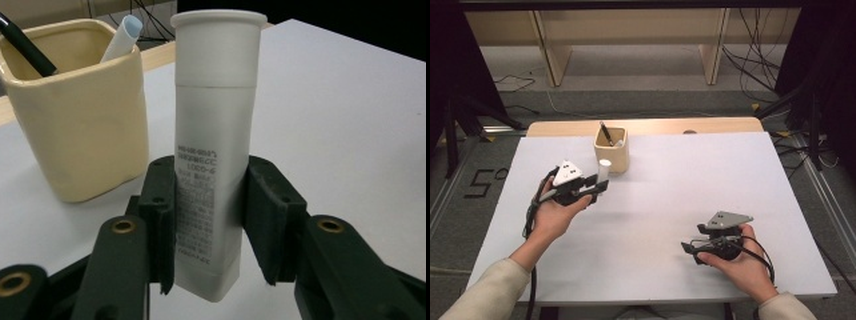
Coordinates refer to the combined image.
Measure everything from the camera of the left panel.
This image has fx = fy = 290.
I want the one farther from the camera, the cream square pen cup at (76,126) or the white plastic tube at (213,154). The cream square pen cup is deeper.
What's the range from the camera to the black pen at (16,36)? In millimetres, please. The black pen at (16,36) sits about 192 millimetres away.
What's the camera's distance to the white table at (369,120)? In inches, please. Its depth is about 13.2 inches.
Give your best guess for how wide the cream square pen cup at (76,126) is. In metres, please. I'd put it at 0.082 metres.
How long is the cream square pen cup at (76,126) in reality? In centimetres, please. I'd guess 12.9 centimetres.
